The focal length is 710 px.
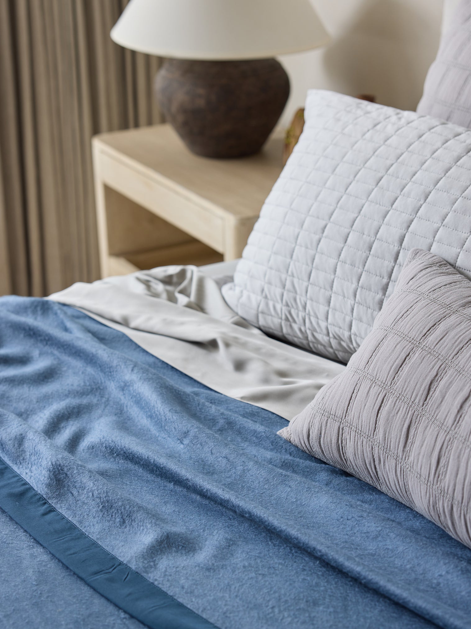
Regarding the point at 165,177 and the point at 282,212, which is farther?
the point at 165,177

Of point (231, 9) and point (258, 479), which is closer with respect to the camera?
point (258, 479)

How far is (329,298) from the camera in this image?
93 cm

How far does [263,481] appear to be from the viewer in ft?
2.36

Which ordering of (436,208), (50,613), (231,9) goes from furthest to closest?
(231,9)
(436,208)
(50,613)

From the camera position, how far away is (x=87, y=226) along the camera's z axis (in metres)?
2.50

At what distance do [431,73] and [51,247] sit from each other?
5.25 ft

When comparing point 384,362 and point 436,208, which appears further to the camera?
point 436,208

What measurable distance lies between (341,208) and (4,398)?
494mm

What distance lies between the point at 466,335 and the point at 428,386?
63mm

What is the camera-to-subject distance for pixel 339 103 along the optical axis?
106 cm

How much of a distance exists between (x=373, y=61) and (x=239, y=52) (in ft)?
1.46

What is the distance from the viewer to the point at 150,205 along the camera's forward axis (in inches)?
72.3

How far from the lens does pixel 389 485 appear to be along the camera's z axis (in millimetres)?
688

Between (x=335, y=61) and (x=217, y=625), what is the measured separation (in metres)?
1.71

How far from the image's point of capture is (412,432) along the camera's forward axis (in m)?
0.66

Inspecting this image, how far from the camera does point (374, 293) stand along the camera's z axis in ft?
2.91

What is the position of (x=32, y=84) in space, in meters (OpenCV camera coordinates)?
(-0.63, -0.72, 2.22)

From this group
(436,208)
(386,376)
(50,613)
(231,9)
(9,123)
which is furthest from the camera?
(9,123)

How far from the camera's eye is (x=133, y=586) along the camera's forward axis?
23.5 inches

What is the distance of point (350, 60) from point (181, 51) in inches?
21.8

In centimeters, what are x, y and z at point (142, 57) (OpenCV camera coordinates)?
(-31, -85, 237)

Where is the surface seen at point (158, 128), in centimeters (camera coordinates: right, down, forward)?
(-23, -56, 213)
